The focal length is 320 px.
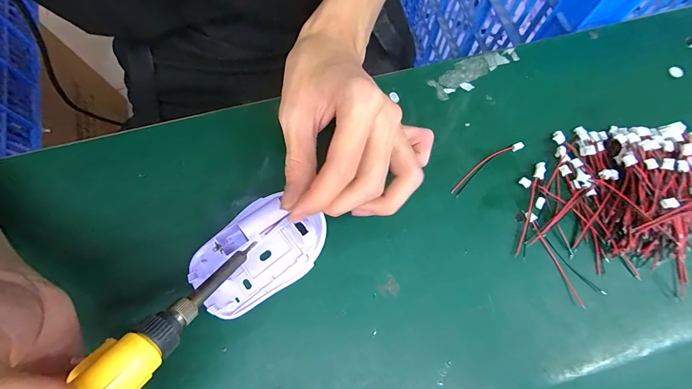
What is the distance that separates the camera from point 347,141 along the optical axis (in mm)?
174

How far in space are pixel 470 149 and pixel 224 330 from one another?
0.223m

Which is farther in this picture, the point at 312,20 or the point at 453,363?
the point at 312,20

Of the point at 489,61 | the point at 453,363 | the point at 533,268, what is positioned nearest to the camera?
the point at 453,363

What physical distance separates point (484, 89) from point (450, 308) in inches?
7.18

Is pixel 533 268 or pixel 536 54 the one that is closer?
pixel 533 268

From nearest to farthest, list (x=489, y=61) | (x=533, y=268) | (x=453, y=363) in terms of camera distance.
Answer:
(x=453, y=363) → (x=533, y=268) → (x=489, y=61)

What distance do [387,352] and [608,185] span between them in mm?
194

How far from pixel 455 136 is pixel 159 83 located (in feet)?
1.041

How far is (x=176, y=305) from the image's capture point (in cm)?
15.5

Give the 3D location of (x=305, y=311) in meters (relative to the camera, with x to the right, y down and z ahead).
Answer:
(-0.027, 0.078, 0.211)

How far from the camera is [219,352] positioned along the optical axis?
0.204 m

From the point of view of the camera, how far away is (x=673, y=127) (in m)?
0.222

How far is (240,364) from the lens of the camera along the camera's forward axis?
0.664 ft

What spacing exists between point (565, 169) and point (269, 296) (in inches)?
9.31

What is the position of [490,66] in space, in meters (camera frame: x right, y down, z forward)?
(0.127, -0.112, 0.279)

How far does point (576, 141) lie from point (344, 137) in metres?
0.195

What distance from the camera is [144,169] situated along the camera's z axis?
9.71 inches

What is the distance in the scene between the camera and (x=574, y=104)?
0.264m

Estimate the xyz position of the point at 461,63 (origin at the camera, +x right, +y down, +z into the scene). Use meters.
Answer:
(0.101, -0.115, 0.279)

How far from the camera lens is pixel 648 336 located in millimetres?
209

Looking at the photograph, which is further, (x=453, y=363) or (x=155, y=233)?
(x=155, y=233)

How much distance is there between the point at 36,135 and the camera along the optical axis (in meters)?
0.596
